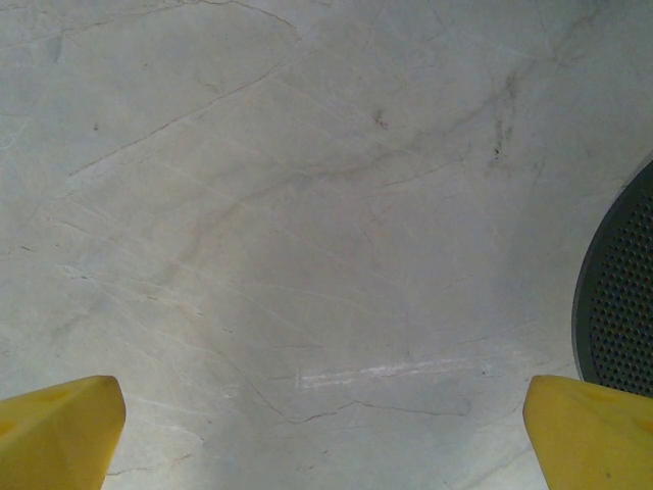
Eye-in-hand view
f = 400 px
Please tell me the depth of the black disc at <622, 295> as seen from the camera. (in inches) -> 7.9 inches
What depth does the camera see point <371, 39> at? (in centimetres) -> 17.3 centimetres
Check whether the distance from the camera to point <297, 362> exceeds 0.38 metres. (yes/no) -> no
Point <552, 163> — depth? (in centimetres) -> 18.9 centimetres
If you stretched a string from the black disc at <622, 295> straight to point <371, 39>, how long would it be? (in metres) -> 0.176 metres
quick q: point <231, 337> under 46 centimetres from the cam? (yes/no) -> yes
